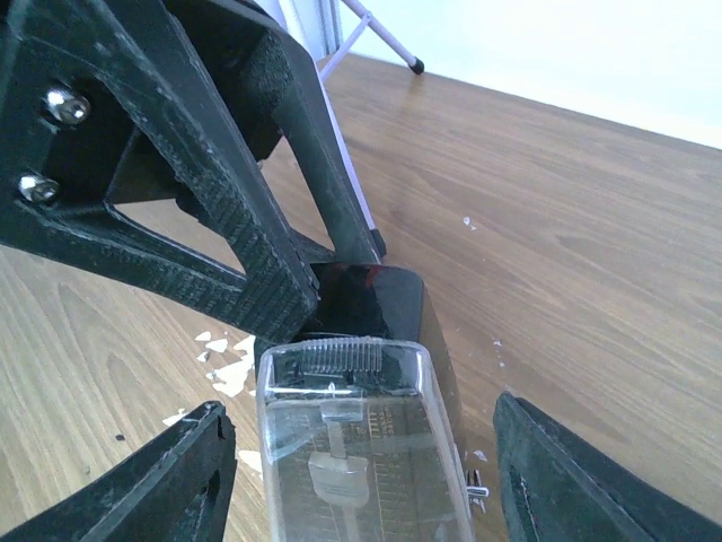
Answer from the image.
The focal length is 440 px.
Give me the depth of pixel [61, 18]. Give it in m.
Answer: 0.076
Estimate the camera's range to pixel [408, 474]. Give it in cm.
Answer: 9.2
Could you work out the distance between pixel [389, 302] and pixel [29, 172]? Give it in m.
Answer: 0.083
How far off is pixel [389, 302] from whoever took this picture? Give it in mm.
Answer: 110
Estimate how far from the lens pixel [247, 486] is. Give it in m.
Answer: 0.271
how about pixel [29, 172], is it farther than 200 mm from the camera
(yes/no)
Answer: No.
